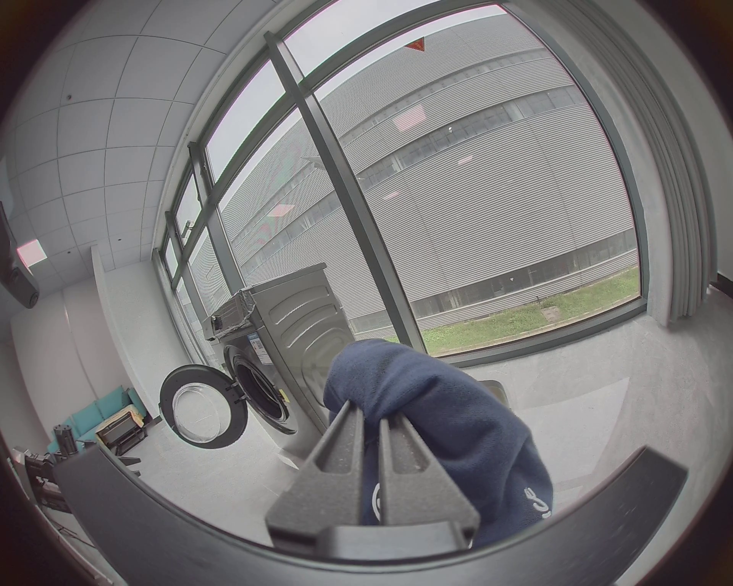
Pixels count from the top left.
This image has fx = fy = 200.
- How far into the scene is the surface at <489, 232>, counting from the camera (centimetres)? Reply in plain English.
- Approximately 84 cm.
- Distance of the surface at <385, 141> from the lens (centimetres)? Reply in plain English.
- 89 cm, roughly.
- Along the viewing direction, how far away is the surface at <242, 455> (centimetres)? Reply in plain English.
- It's about 90 cm away.
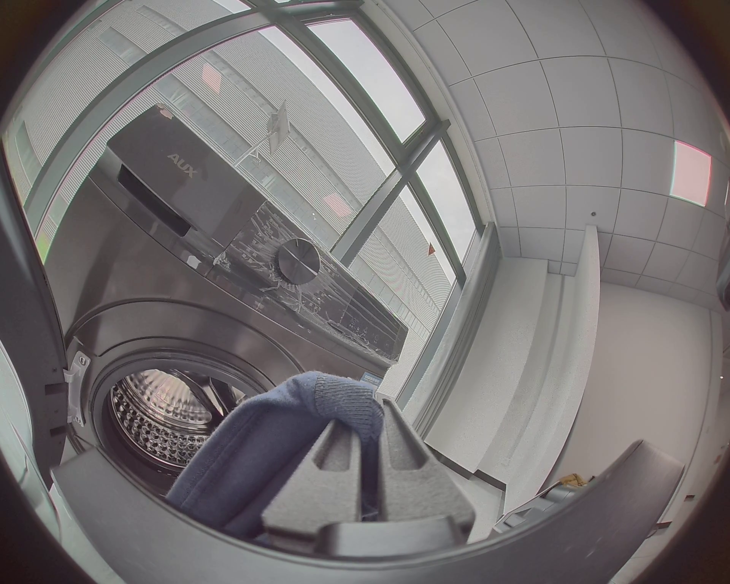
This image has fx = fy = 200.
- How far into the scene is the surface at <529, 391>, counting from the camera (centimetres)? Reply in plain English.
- Approximately 158 cm.
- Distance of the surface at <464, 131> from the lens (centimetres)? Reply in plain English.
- 147 cm, roughly.
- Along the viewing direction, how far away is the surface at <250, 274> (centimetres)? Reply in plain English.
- It's about 21 cm away.
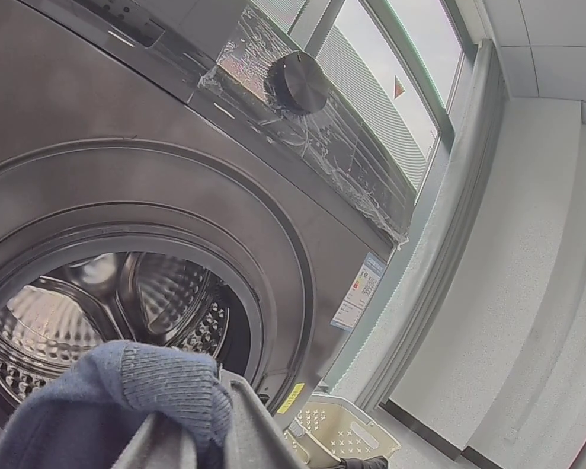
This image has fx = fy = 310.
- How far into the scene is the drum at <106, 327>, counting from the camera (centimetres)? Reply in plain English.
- Approximately 49 cm.
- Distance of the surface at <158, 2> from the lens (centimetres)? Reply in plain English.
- 17 cm, roughly.
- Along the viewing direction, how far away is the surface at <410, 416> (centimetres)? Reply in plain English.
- It's about 212 cm away.
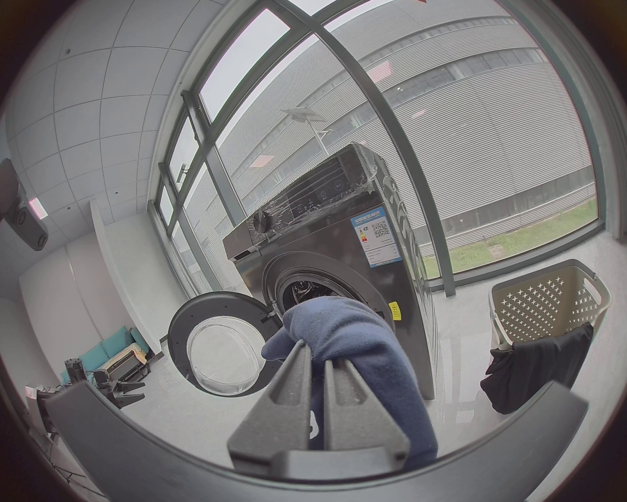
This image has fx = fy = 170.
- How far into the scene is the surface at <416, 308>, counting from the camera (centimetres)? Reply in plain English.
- Approximately 32 cm.
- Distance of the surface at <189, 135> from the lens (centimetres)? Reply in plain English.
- 159 cm, roughly.
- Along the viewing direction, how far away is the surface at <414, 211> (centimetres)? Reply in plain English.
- It's about 84 cm away.
